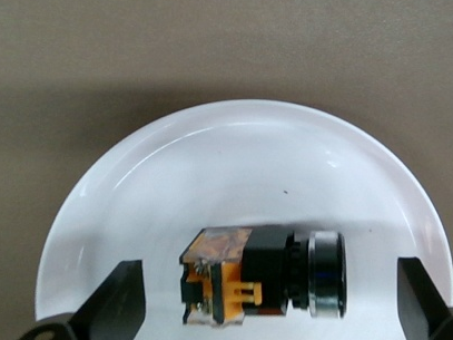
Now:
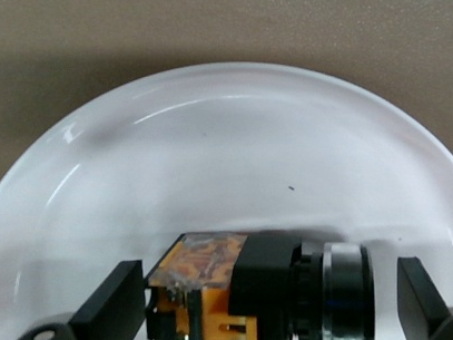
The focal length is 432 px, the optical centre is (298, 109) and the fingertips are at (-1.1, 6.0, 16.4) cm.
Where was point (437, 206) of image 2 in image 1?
[397, 204]
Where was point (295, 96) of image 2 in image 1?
[287, 123]
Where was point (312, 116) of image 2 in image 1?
[301, 138]
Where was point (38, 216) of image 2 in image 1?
[97, 216]
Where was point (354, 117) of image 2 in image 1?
[333, 138]
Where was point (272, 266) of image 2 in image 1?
[272, 247]
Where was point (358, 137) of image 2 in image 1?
[336, 153]
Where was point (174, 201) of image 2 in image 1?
[197, 203]
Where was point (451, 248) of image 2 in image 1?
[409, 236]
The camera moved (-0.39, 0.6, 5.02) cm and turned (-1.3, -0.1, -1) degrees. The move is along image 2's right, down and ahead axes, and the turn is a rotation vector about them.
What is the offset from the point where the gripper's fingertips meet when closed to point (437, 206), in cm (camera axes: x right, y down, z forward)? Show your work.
In image 1: (397, 204)
Lens distortion: small
With the camera's turn undone = (397, 204) rotated by (1.3, 0.1, 1) degrees = (396, 196)
Parallax in x = 396 - 437 = -41 px
Pixels from centre = 396 - 298 = 98 px
Depth = (focal length * move right - pixels from centre * move ahead) / parallax = (432 * (-0.39) - 98 * 5.02) / (-41) = (-168.48 - 491.96) / (-41) = -660.44 / (-41) = 16.1 cm
Right of the camera = (x - centre x) * depth / focal length = (437 - 298) * 16.1 / 432 = 5.2 cm
Down from the camera = (y - centre y) * depth / focal length = (206 - 109) * 16.1 / 432 = 3.6 cm
From the fingertips = (right, down, depth) - fingertips = (5.2, 3.6, 16.1) - (-1.1, 6.0, 16.4) = (6.3, -2.4, -0.3) cm
If I closed now, would that point be between the fingertips? no
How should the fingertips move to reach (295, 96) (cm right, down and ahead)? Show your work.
In image 1: (287, 123)
Lens distortion: small
With the camera's turn undone = (287, 123) rotated by (1.3, 0.1, 1) degrees = (288, 113)
Parallax in y = 113 - 96 = 17 px
Pixels from centre = 113 - 109 = 4 px
Depth = (focal length * move down - pixels from centre * move ahead) / parallax = (432 * 0.6 - 4 * 5.02) / 17 = (259.2 - 20.08) / 17 = 239.12 / 17 = 14.1 cm
Right of the camera = (x - centre x) * depth / focal length = (295 - 298) * 14.1 / 432 = -0.1 cm
Down from the camera = (y - centre y) * depth / focal length = (96 - 109) * 14.1 / 432 = -0.4 cm
From the fingertips = (right, down, depth) - fingertips = (-0.1, -0.4, 14.1) - (-1.1, 6.0, 16.4) = (1.0, -6.4, -2.3) cm
If I closed now, would that point be between the fingertips? no
